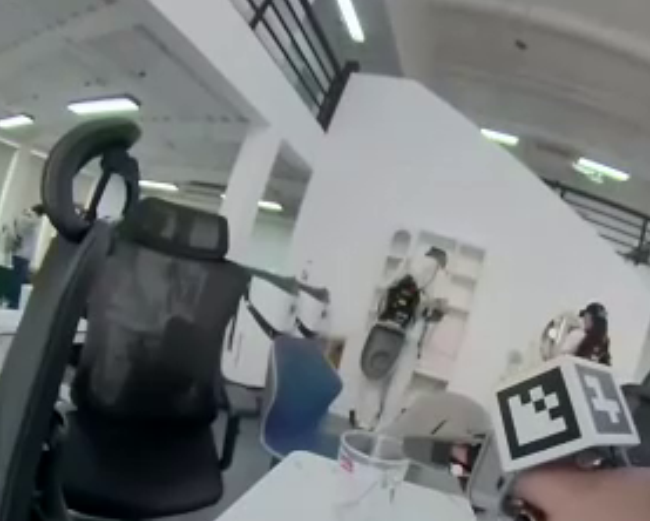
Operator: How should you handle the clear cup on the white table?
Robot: Grip it gently and keep it upright
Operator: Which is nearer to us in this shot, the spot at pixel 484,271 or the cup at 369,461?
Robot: the cup at 369,461
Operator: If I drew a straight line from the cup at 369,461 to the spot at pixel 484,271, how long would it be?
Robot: About 3.20 m apart.
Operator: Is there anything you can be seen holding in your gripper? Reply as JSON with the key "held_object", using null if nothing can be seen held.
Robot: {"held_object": null}
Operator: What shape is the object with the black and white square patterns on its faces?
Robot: A cube
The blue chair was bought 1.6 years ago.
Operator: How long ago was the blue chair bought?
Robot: 1.6 years ago
